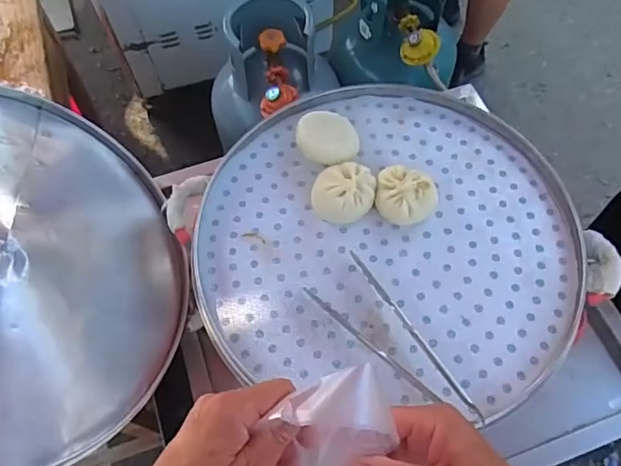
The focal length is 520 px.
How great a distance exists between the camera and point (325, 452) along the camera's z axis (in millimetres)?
330

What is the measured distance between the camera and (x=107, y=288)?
25.23 inches

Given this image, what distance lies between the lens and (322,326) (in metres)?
0.607

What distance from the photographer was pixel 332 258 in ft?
2.124

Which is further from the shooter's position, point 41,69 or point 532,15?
point 532,15

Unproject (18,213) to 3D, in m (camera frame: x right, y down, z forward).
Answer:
(-0.328, -0.022, 0.583)

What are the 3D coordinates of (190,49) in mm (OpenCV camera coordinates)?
(-359, -551, 1550)

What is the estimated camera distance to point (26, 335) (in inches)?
24.66

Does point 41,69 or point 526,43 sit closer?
point 41,69

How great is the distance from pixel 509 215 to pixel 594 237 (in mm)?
103

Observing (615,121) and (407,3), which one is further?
(615,121)

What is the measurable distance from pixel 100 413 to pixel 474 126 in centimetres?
61.3

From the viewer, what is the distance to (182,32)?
1492 millimetres

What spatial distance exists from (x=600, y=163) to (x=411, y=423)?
1.621 m

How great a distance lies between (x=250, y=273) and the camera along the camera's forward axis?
2.106 ft

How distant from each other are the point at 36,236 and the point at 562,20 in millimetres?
1920

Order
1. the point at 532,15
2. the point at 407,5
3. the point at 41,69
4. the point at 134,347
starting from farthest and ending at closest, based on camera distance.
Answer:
1. the point at 532,15
2. the point at 407,5
3. the point at 41,69
4. the point at 134,347

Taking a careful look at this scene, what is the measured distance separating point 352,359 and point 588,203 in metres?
1.318

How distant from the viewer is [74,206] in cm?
64.8

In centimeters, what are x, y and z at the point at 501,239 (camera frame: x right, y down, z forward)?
(24.2, 0.8, 65.1)

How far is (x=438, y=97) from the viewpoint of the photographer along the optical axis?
0.748m

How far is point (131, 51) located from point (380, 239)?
1.162m

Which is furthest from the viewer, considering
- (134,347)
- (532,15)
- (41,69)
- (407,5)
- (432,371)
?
(532,15)
